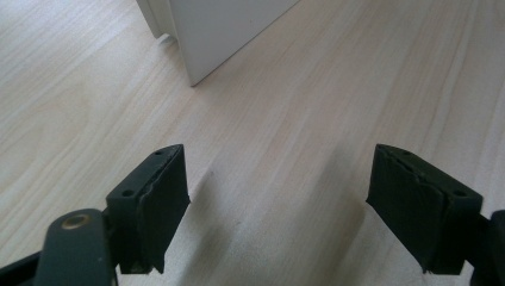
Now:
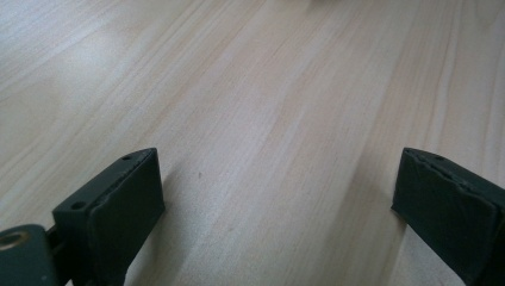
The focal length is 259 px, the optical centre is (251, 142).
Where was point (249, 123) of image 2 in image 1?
[256, 126]
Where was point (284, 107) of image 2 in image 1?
[289, 111]
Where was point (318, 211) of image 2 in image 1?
[316, 209]
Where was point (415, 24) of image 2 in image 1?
[426, 20]
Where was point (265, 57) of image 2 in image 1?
[273, 60]
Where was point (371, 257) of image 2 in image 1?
[360, 251]
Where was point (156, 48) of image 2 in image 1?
[172, 52]
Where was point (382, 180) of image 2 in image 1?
hidden
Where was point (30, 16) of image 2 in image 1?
[60, 22]
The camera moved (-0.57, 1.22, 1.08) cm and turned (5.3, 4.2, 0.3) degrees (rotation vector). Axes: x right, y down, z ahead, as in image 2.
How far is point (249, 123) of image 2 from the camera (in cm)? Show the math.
In image 1: (256, 126)
Lens distortion: small
Without the rotation = (256, 126) rotated by (-5.3, -4.2, -0.3) degrees = (237, 150)
Shift in y = 150 - 123 = 27 px
Pixels from centre = 150 - 142 = 8 px
Depth = (focal length · move down - pixels from centre · move ahead) / shift = (259 · 1.22 - 8 · 1.08) / 27 = (315.98 - 8.64) / 27 = 307.34 / 27 = 11.4 cm
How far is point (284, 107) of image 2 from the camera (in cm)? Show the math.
In image 1: (289, 111)
Lens distortion: small
Without the rotation = (289, 111) rotated by (-5.3, -4.2, -0.3) degrees = (269, 135)
Shift in y = 135 - 107 = 28 px
Pixels from centre = 135 - 142 = -7 px
Depth = (focal length · move down - pixels from centre · move ahead) / shift = (259 · 1.22 - (-7) · 1.08) / 28 = (315.98 - (-7.56)) / 28 = 323.54 / 28 = 11.6 cm
